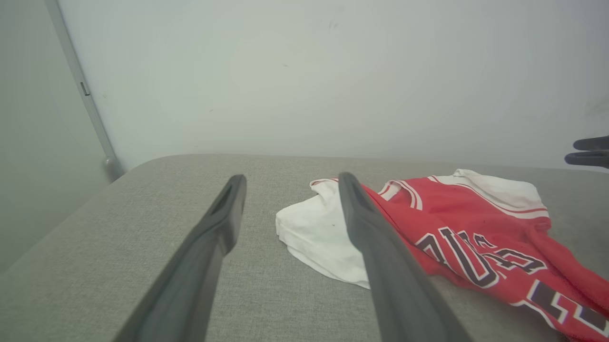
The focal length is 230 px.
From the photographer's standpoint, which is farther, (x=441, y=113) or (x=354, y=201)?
(x=441, y=113)

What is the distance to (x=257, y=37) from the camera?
0.542 meters

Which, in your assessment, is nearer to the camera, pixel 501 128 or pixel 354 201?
pixel 354 201

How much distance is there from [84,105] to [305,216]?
2.380 ft

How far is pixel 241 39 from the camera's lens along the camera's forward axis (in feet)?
1.787

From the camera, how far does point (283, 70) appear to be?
572 millimetres

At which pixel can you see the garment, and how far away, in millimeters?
(476, 223), 278 millimeters

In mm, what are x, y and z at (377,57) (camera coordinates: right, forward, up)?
(175, 549, 257)

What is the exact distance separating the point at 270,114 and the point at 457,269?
53.1 cm

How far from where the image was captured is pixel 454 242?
0.218 m

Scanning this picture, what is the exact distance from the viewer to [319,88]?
1.929 feet

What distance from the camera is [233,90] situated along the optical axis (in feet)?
1.973

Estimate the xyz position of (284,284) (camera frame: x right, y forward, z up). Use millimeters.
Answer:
(-19, 228, -118)

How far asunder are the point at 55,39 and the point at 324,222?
76.4cm

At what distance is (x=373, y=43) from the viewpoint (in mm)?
537

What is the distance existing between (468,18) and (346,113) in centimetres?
34.1

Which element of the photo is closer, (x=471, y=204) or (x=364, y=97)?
(x=471, y=204)

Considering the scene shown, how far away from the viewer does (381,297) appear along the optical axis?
62 millimetres
